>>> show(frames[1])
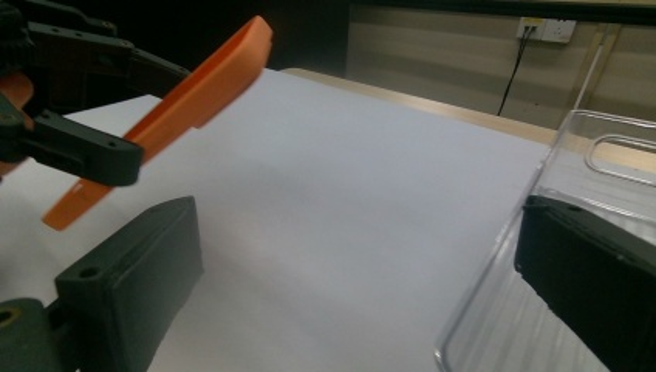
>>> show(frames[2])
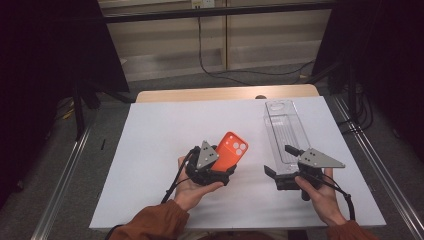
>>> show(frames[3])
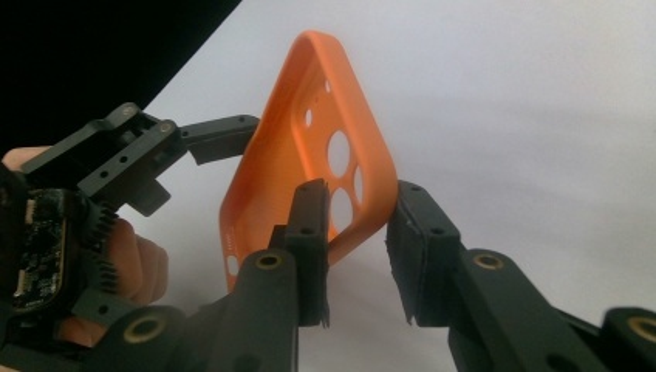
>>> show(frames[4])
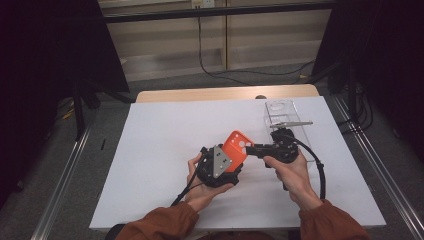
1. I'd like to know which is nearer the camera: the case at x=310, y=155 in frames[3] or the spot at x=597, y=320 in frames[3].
case at x=310, y=155 in frames[3]
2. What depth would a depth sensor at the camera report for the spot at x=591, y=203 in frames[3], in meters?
0.185
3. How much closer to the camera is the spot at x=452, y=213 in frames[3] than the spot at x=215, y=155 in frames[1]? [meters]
0.144
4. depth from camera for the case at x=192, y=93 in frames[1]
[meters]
0.138
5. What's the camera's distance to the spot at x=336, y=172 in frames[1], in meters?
0.325
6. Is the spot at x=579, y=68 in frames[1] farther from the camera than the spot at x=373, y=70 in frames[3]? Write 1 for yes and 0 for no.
1
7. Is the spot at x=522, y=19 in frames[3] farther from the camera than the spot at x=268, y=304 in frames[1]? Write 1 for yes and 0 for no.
1
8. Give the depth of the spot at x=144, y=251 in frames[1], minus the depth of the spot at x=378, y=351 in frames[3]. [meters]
-0.128
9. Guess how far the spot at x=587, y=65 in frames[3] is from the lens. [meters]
0.227
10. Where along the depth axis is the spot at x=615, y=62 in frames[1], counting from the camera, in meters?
1.119
